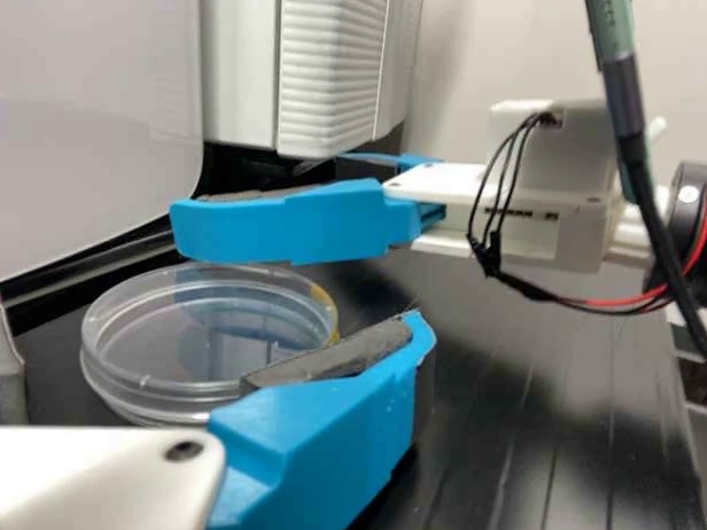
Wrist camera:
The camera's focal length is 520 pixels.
(1) Estimate the real-world distance between the tabletop seen at (553, 394) and the surface at (543, 29). Measure in cm.
Solution: Approximately 56.3 cm.
(2) Which is the more faraway one, the surface at (141, 140) or the tabletop seen at (553, 394)?
Solution: The surface at (141, 140).
(3) Please determine whether the surface at (566, 421) is closer to the camera than the surface at (228, 76).
Solution: Yes.
(4) Camera-wise, the surface at (530, 508) or the surface at (276, 233), which is closer?
Solution: The surface at (530, 508).
